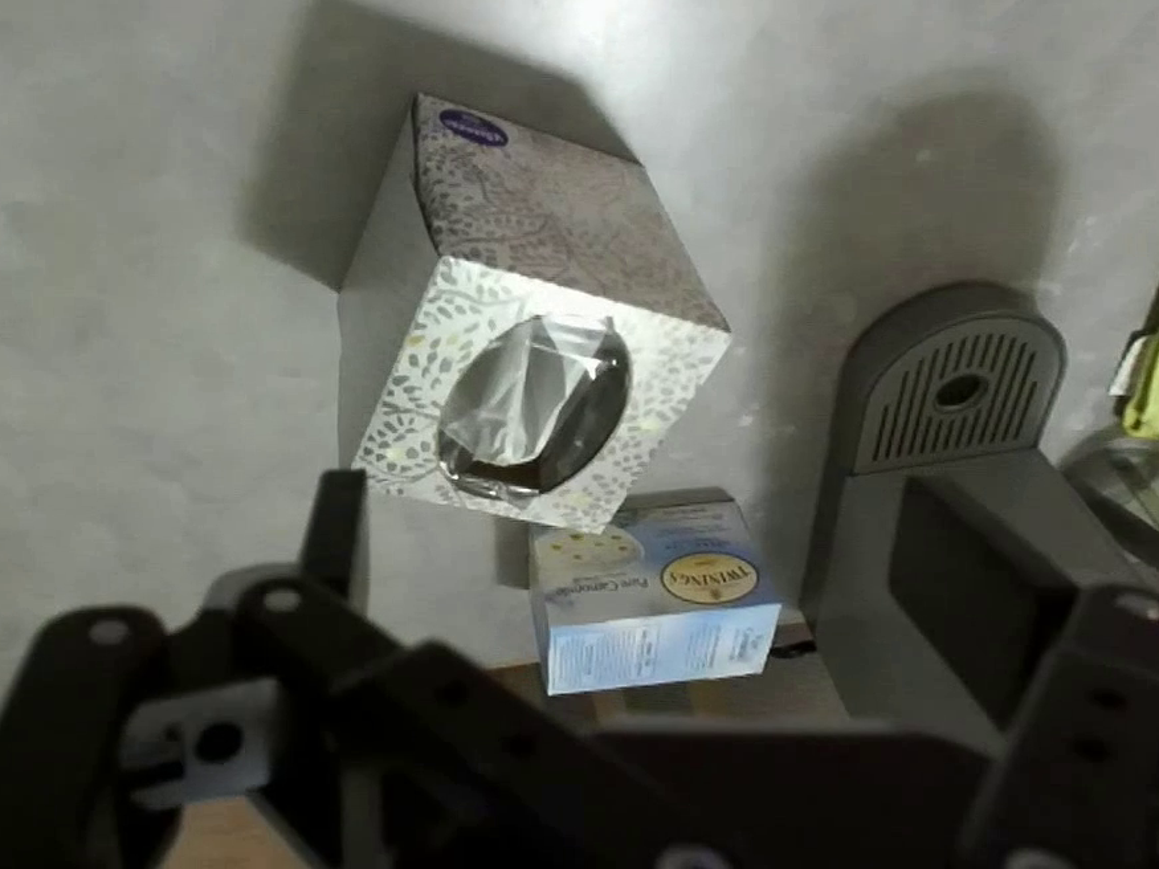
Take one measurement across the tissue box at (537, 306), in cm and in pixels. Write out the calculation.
Actual size ≈ 16.1 cm
Edges: (470, 508), (590, 150)
Size in pixels = sqrt((590 - 470)^2 + (508 - 150)^2) = 378 px
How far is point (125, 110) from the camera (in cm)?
40.5
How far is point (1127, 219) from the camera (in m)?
0.481
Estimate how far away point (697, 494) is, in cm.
58.6
